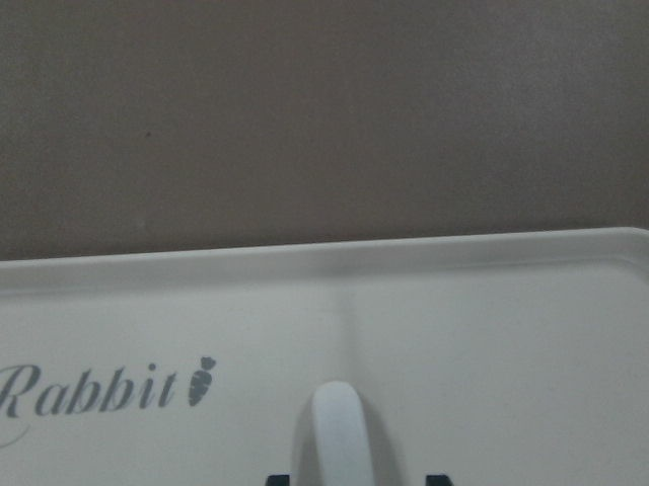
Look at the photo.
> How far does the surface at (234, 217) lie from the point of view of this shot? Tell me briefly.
Its depth is about 18.7 centimeters.
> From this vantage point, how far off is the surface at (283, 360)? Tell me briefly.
Looks like 17.1 centimeters.
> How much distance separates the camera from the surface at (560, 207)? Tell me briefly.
Depth: 19.5 centimeters.
